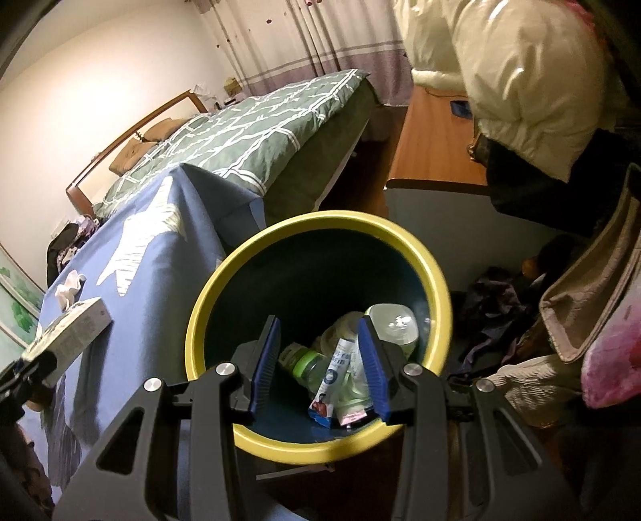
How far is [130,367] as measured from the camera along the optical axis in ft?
0.479

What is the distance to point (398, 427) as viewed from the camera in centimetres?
11.4

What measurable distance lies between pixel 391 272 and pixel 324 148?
102.6 centimetres

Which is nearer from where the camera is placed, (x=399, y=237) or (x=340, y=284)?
(x=399, y=237)

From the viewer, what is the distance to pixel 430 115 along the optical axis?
2.095 ft

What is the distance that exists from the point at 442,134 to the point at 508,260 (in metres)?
0.373

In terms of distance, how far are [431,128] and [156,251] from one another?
0.717 meters

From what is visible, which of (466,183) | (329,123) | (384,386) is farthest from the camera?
(329,123)

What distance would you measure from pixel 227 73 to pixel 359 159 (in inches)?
102.12

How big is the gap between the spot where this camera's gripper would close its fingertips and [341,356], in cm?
17.3

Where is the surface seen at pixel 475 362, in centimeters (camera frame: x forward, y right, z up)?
(42.0, 34.0, -21.7)

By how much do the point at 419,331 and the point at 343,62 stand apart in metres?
2.895

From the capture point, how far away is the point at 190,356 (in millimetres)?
191

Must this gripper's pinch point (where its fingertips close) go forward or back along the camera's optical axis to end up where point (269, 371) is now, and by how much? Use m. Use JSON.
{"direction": "back", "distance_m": 0.042}

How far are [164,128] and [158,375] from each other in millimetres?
2785

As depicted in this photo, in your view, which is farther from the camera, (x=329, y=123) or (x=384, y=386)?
(x=329, y=123)

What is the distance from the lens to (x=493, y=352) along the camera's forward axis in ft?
1.338

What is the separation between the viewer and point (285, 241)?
273mm

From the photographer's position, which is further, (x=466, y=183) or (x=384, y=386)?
(x=466, y=183)

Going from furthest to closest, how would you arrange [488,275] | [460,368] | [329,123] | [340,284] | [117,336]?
[329,123] → [488,275] → [460,368] → [340,284] → [117,336]

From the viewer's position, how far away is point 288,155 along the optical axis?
848 mm

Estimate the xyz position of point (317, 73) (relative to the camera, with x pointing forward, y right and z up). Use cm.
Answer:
(224.1, -0.6, 218.6)

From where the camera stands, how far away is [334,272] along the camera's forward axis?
0.292 meters

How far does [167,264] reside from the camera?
0.771 feet

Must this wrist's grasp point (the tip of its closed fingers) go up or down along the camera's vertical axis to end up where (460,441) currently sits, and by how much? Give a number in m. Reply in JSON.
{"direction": "down", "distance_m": 0.019}

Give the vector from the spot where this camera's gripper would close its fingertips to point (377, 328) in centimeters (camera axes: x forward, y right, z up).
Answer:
(8.1, 5.2, -2.3)

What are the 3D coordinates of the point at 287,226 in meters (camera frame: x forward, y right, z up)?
(0.265, -0.033, 0.039)
